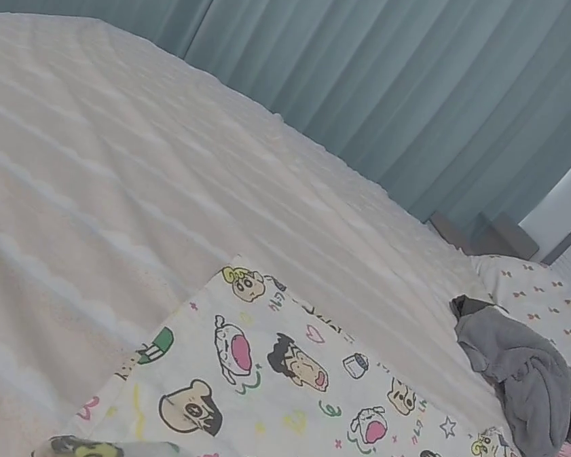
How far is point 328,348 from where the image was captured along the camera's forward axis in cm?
33.3

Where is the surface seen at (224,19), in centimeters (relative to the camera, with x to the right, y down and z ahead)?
(-19.2, -82.0, 129.2)

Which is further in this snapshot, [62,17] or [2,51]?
[62,17]

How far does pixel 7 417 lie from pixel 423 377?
45.1 cm

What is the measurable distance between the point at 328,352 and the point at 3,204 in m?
0.32

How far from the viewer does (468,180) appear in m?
1.66

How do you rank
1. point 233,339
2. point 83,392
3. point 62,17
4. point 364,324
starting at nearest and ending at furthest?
point 83,392 < point 233,339 < point 364,324 < point 62,17

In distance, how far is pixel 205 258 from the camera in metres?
0.33

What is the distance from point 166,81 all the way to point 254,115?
28.5 centimetres

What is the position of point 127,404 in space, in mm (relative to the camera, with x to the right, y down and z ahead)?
(-83, 97, 165)

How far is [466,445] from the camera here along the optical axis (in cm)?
36.1

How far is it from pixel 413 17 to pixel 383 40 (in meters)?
0.15

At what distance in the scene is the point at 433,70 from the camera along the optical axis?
139.5 centimetres

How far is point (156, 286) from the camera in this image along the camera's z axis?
0.26 meters

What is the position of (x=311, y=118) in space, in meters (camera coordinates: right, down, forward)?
(0.119, -0.448, 1.476)

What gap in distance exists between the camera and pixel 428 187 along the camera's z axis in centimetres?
161.4

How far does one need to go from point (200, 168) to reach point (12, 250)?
0.32m

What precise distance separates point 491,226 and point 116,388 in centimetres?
184.0

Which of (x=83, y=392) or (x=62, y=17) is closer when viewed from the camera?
(x=83, y=392)

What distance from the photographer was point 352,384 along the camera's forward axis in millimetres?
314

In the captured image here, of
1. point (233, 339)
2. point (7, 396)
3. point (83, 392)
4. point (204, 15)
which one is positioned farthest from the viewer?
point (204, 15)

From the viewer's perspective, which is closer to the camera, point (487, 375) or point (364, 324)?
point (364, 324)

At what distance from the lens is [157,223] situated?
326 mm
